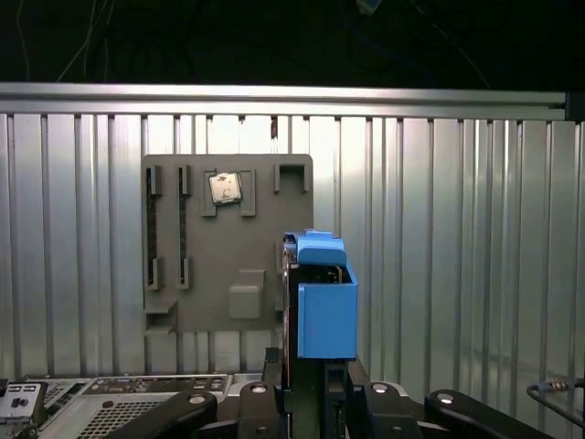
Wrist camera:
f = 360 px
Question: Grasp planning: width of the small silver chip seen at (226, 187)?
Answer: 34 mm

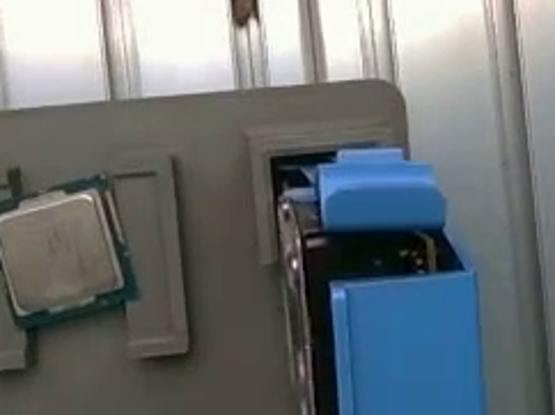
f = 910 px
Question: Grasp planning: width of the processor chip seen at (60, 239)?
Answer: 36 mm

